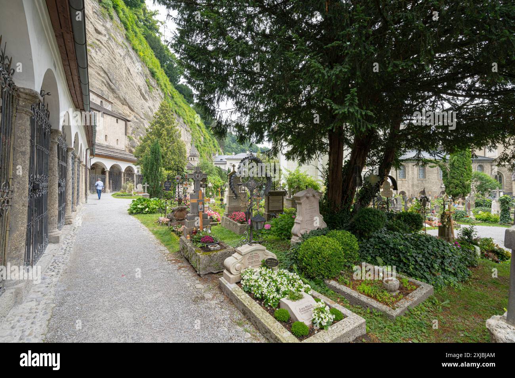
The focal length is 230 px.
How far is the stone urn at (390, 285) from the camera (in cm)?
421.5
